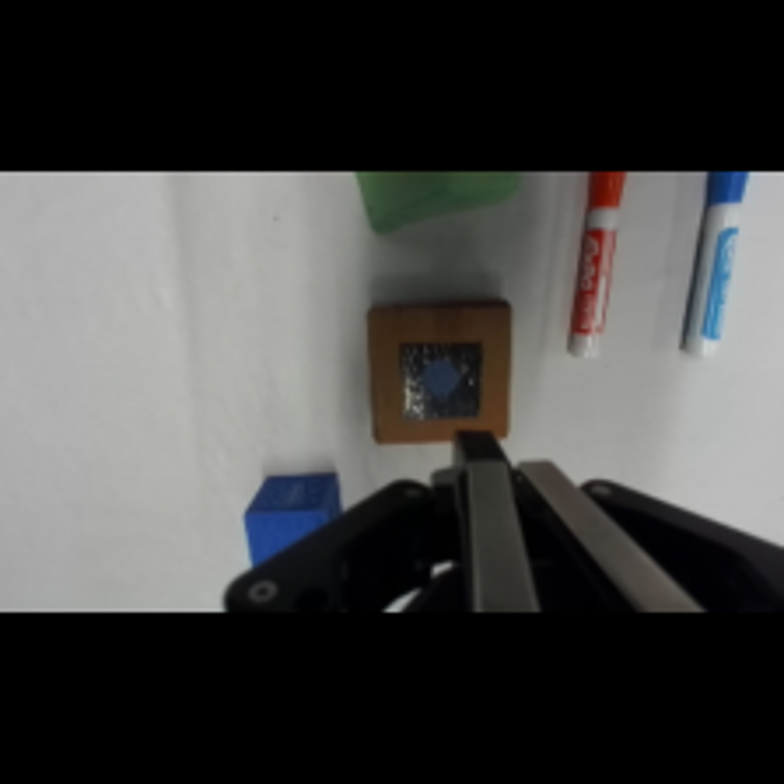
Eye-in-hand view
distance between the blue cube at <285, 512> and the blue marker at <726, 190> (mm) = 354
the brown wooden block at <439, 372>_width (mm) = 89
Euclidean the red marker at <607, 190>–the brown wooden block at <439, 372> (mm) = 158
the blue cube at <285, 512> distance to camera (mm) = 282
